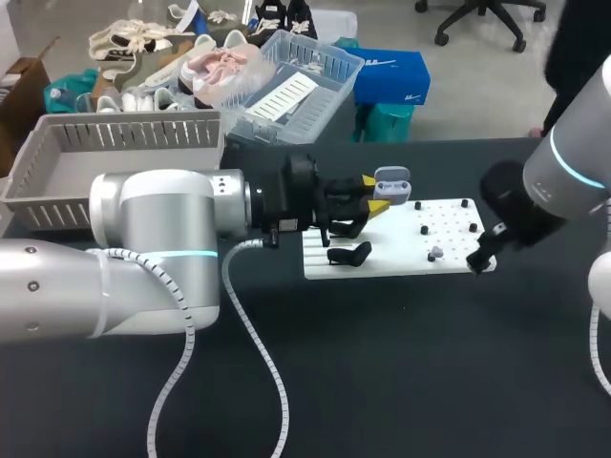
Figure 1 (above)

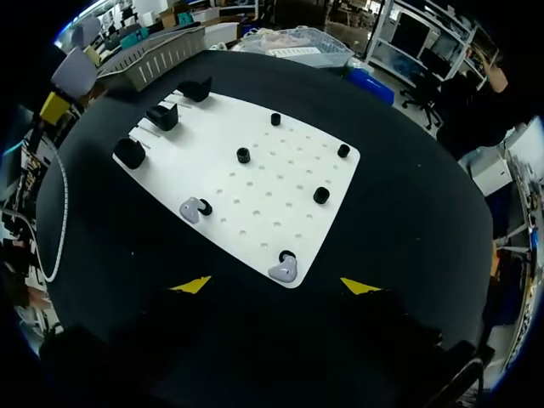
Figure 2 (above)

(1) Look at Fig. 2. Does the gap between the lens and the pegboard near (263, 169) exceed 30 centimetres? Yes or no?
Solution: No
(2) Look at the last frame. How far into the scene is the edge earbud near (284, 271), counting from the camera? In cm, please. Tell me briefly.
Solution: 10.5 centimetres from the camera.
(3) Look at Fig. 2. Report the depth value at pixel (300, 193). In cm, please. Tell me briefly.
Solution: Approximately 15.7 centimetres.
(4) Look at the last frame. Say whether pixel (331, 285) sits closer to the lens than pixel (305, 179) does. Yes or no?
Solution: Yes
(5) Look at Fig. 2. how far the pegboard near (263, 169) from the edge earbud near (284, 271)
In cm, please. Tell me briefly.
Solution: About 9.8 centimetres, straight-line.
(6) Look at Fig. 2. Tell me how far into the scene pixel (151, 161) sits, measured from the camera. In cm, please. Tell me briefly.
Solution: 16.6 centimetres from the camera.
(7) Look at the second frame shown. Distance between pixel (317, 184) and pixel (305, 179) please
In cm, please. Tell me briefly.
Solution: They're about 1.2 centimetres apart.
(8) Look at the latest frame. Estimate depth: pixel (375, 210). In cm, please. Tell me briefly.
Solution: Its depth is about 16.4 centimetres.
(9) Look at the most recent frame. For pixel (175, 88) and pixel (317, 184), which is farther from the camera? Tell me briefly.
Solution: Pixel (175, 88) sits farther back.
